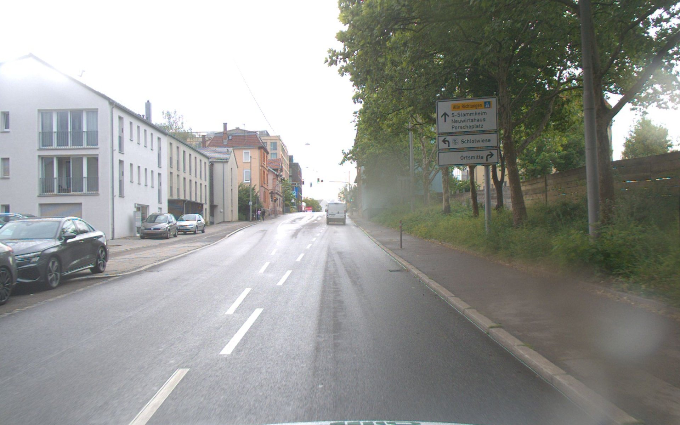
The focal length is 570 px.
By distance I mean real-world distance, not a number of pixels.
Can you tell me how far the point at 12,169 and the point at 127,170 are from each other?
6.62 meters

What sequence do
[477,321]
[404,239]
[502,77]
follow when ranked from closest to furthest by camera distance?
[477,321]
[502,77]
[404,239]

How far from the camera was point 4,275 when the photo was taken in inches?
381

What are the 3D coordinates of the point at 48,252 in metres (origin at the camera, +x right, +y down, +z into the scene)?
(-5.96, 0.83, 11.49)

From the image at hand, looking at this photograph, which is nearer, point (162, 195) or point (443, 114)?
point (443, 114)

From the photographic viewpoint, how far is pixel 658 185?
1786cm

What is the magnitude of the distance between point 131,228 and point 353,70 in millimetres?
30172

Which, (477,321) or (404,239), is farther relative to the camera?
(404,239)

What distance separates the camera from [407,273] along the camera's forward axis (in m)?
14.1

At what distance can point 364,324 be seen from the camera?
25.8 ft

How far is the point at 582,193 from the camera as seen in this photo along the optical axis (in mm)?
20390

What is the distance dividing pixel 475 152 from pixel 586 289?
956 cm

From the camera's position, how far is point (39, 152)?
114ft

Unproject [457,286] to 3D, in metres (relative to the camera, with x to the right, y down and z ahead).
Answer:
(2.16, 1.41, 10.99)

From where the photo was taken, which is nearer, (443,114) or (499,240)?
(499,240)

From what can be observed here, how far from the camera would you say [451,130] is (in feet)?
62.5

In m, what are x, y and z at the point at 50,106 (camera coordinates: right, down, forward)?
(-18.15, -6.02, 35.19)

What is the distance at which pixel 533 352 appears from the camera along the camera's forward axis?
5968mm

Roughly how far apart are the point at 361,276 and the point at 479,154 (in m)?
7.30

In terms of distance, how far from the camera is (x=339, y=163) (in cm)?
6354

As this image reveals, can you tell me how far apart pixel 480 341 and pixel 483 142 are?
503 inches

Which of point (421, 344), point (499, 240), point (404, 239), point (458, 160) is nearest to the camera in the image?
point (421, 344)

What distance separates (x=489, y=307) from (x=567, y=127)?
63.1 ft
